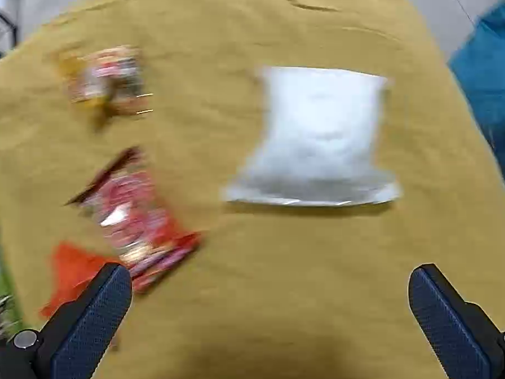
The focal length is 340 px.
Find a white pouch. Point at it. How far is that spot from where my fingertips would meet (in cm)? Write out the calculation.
Where the fingertips would meet: at (270, 263), depth ≈ 12.9 cm
White pouch: at (319, 137), depth ≈ 23.7 cm
Forward = object depth - fingertip depth = 23.7 - 12.9 = 10.8 cm
Right of the fingertips ≈ 3.5 cm
Down from the fingertips ≈ -5.9 cm
Total distance = √(forward² + right² + down²) = √(10.8² + 3.5² + (-5.9)²) = 12.8 cm
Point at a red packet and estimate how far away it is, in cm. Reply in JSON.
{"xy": [139, 226], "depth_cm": 26.5}
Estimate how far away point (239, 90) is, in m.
0.293
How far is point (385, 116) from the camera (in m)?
0.273
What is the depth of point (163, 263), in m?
0.263
